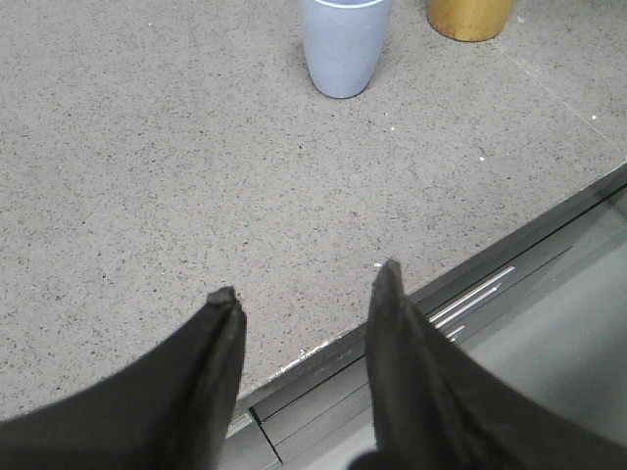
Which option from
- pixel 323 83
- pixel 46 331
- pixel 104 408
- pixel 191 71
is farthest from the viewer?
pixel 191 71

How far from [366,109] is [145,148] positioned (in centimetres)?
19.9

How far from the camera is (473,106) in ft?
1.441

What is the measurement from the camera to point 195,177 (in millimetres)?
401

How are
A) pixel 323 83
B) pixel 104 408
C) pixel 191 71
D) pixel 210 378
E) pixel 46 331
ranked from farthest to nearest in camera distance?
pixel 191 71
pixel 323 83
pixel 46 331
pixel 210 378
pixel 104 408

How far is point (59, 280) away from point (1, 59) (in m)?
0.268

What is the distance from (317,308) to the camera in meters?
0.340

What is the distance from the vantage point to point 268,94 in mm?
450

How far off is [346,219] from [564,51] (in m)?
0.291

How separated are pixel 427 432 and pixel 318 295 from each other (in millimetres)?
265

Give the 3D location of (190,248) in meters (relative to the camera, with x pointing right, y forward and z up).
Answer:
(-0.094, 0.367, -0.027)

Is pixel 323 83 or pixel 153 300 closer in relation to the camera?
pixel 153 300

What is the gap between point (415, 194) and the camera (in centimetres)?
39.1

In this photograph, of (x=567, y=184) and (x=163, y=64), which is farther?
(x=163, y=64)

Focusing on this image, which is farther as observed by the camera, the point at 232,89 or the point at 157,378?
the point at 232,89

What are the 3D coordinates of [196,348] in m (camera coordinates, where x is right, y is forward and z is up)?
(-0.021, 0.087, -0.024)

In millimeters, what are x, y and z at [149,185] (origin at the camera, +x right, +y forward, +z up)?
(-136, 397, 23)

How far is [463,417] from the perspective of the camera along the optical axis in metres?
0.071

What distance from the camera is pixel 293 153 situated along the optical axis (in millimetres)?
414

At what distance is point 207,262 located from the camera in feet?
1.181

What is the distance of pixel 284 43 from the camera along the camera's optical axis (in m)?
0.487

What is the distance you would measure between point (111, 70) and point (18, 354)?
0.274m
